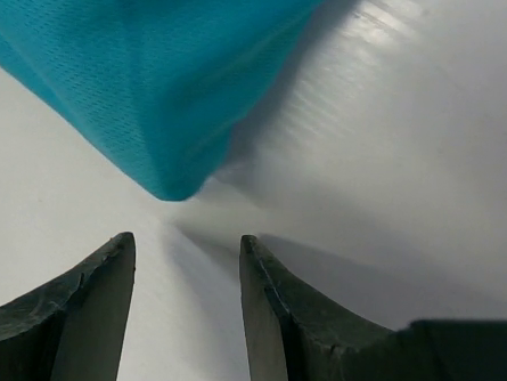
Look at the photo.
Give the straight-line distance between the t-shirt at 136,32 and the tool tip. No need to be exact.
74 millimetres
